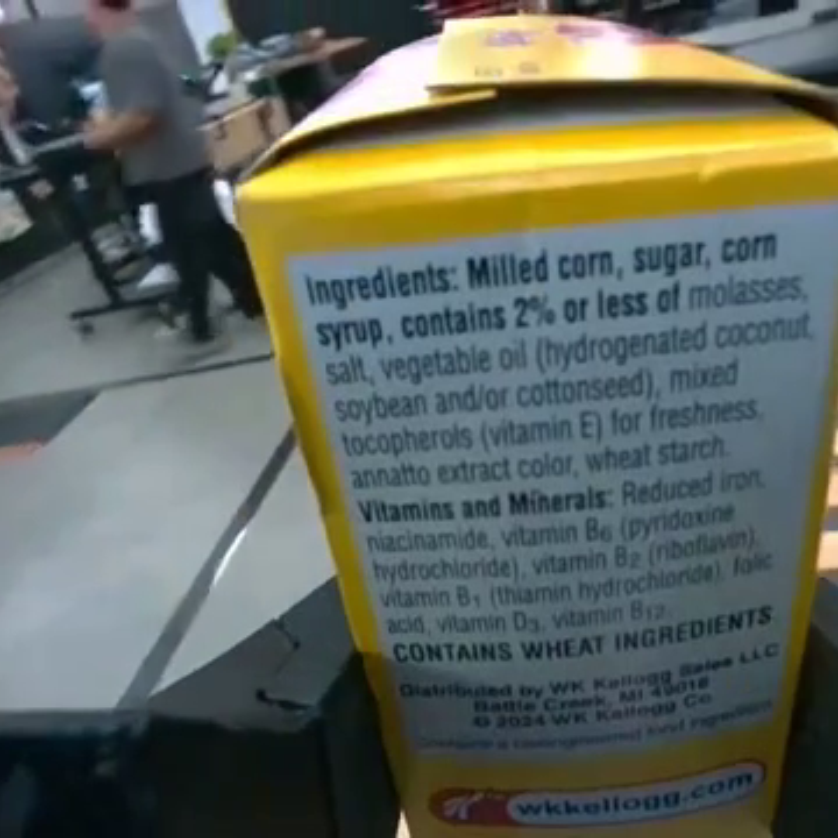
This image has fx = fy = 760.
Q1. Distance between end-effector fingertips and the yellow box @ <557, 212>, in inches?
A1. 2.7 in

